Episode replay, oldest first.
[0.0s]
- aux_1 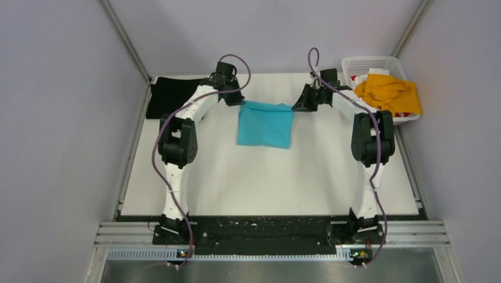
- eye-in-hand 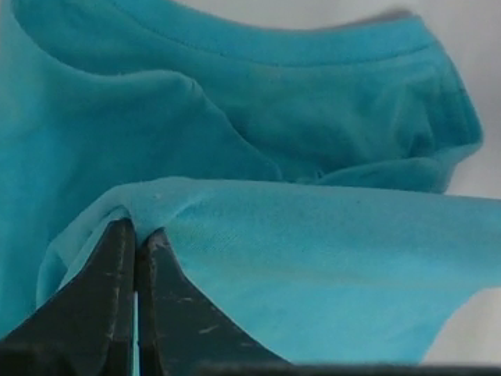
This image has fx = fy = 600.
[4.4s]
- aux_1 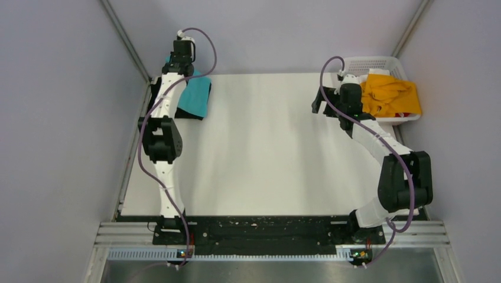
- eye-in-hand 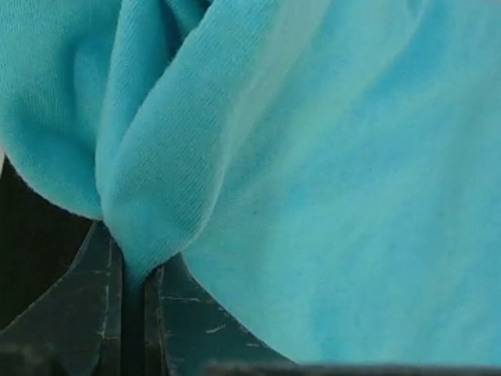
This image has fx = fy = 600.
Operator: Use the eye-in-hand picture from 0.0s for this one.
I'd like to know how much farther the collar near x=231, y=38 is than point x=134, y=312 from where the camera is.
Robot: ~0.154 meters
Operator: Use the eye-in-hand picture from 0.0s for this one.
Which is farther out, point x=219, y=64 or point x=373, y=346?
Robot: point x=373, y=346
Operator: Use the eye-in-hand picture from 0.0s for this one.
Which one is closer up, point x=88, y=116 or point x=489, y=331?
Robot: point x=88, y=116
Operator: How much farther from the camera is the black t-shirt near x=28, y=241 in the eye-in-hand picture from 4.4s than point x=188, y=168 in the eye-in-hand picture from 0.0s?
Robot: 0.088 meters
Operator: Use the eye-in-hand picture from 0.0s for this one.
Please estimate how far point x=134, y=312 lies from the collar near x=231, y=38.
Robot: ~0.173 meters
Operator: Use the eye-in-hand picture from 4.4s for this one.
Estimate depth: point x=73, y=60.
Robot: ~0.119 meters
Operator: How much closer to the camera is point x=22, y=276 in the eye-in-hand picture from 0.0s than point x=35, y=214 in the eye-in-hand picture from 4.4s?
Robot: 0.115 meters
